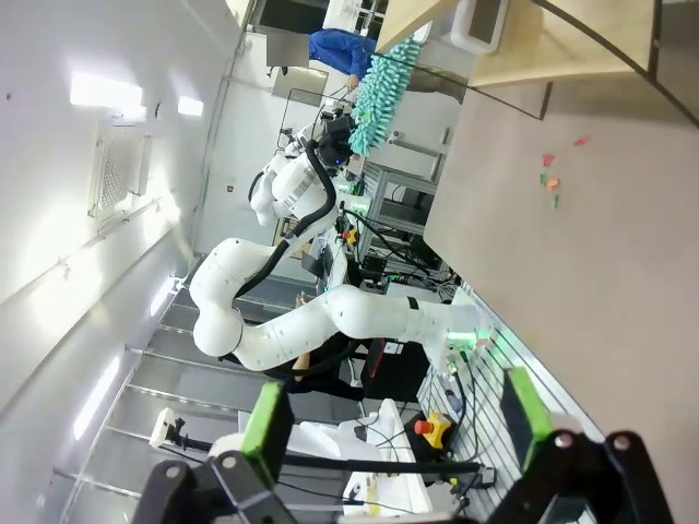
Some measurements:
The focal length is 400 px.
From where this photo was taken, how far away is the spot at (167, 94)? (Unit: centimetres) 318.4 cm or so.
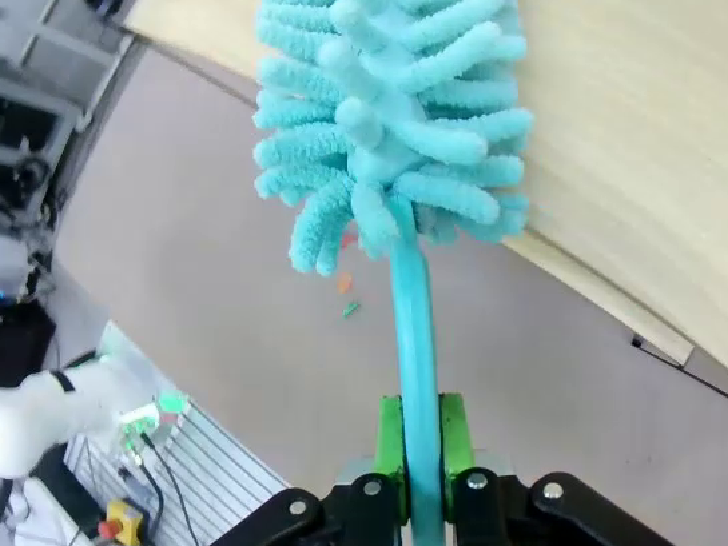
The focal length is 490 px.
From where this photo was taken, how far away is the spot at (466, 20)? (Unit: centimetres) 11.4 cm or so.
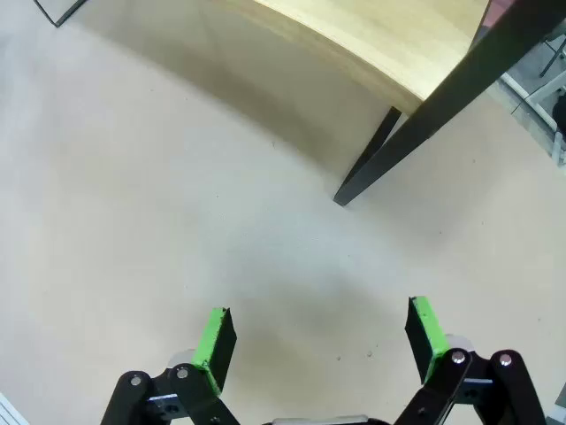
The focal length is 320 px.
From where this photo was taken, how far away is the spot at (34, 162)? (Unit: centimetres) 25.0 cm or so.
